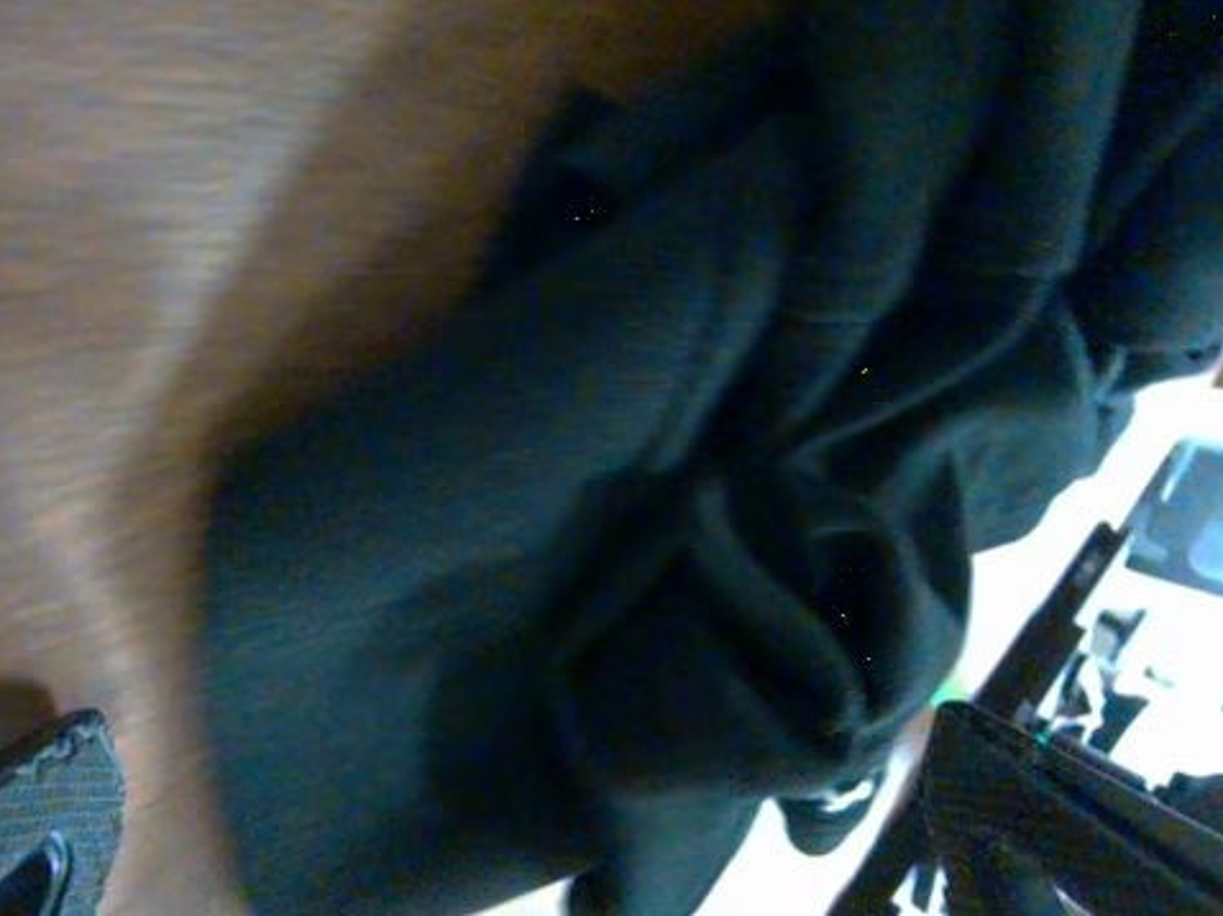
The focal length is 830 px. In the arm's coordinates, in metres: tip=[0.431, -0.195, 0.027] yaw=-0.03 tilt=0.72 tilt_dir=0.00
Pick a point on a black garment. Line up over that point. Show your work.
Black garment: at (589, 556)
Spot straight below the gripper: (387, 638)
Error right in the image ≈ 0.028 m
Error up in the image ≈ 0.007 m
Image right, in the arm's axes = (cos(yaw), sin(yaw)) = (cos(-0.03), sin(-0.03)) = (1.000, -0.030)
Image up, in the arm's axes = (-sin(yaw), cos(yaw)) = (0.030, 1.000)
Move = error right × image right + error up × image up = 0.028 × (1.000, -0.030) + 0.007 × (0.030, 1.000) = (0.028, 0.006) m
Target = tip + move = (0.431, -0.195) + (0.028, 0.006) = (0.459, -0.189) m
Length of the move = √(0.028² + 0.006²) = 0.029 m
Lined up before the move (within 0.02 m)? 0.029 ≥ 0.02, so no
